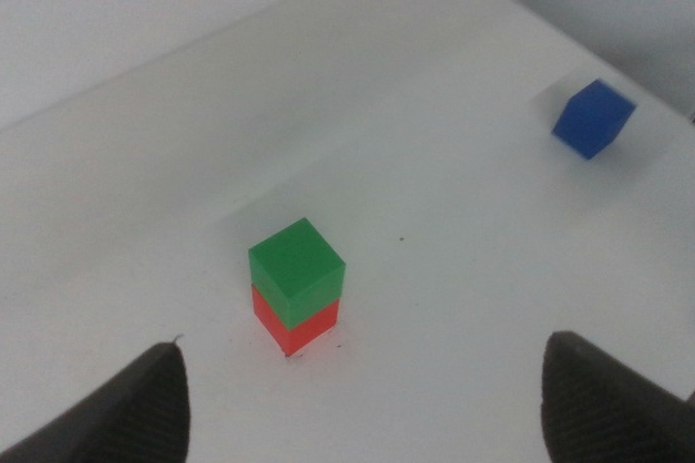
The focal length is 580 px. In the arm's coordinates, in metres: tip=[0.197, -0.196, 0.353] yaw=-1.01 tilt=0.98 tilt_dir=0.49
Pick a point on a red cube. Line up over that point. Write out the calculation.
Red cube: at (303, 326)
Spot straight below the gripper: below the image
Gap right in the image ~ -0.013 m
Gap up in the image ~ 0.150 m
Image right, in the arm's axes = (cos(yaw), sin(yaw)) = (cos(-1.01), sin(-1.01)) = (0.532, -0.847)
Image up, in the arm's axes = (-sin(yaw), cos(yaw)) = (0.847, 0.532)
Move = gap right * image right + gap up * image up = -0.013 * (0.532, -0.847) + 0.150 * (0.847, 0.532) = (0.120, 0.091) m
Target = tip + move = (0.197, -0.196) + (0.120, 0.091) = (0.317, -0.105) m
Distance to move = sqrt(0.120**2 + 0.091**2) = 0.151 m
Lined up to begin with (within 0.02 m)? 0.151 >= 0.02, so no
